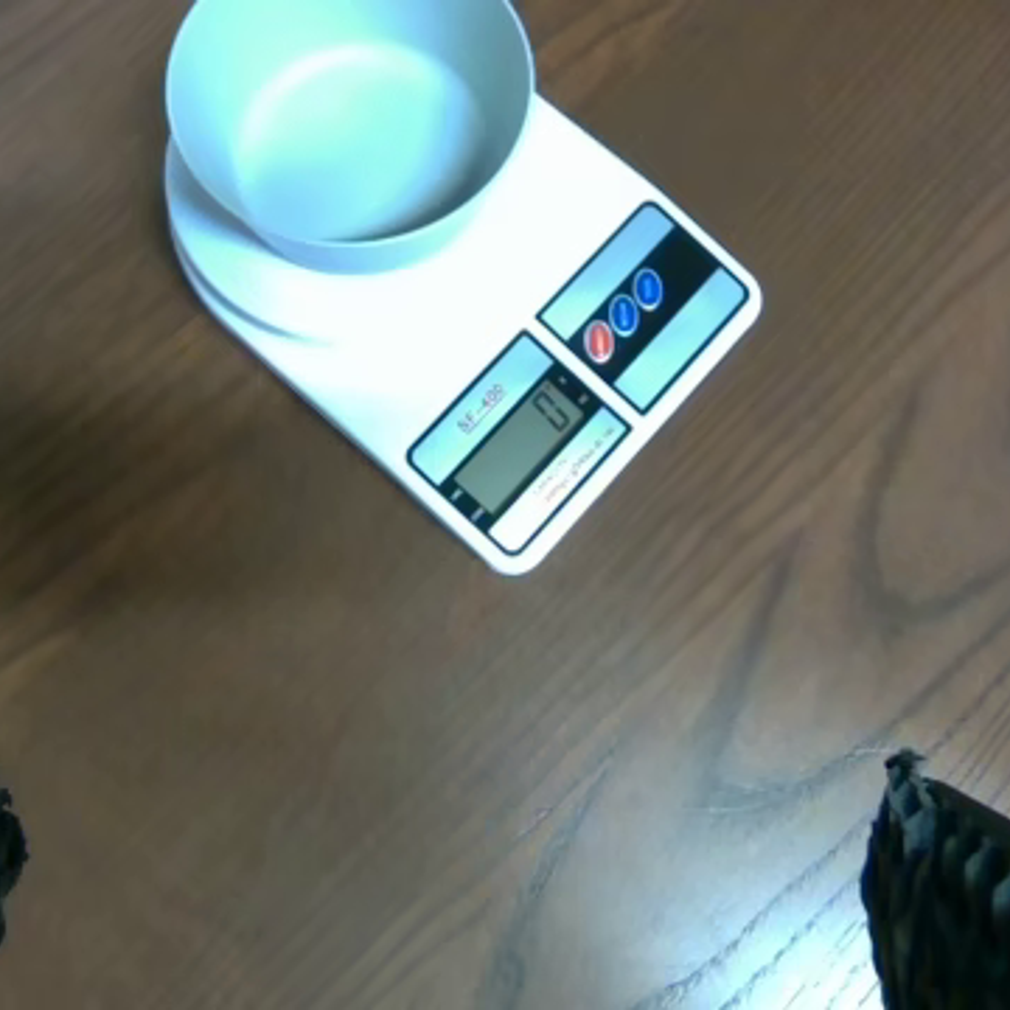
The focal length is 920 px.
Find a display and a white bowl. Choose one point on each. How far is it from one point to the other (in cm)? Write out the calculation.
Display: at (542, 422), depth ≈ 33.9 cm
White bowl: at (349, 102), depth ≈ 34.4 cm
Difference in the image plane ≈ 14.2 cm
Depth difference = 34.4 - 33.9 = 0.5 cm
Distance = √(difference in the image plane² + depth difference²) = √(14.2² + 0.5²) = 14.2 cm
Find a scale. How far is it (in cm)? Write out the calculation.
Pixel: (500, 363)
Edge pixels: (311, 402), (566, 118)
Apparent size = √((566 - 311)² + (402 - 118)²) = 382 px
Physical size ≈ 15.3 cm
Depth = focal length · physical size / apparent size = 920 · 15.3 / 382 = 36.8 cm
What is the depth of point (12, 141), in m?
0.386
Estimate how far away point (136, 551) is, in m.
0.347
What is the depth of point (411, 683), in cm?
33.6
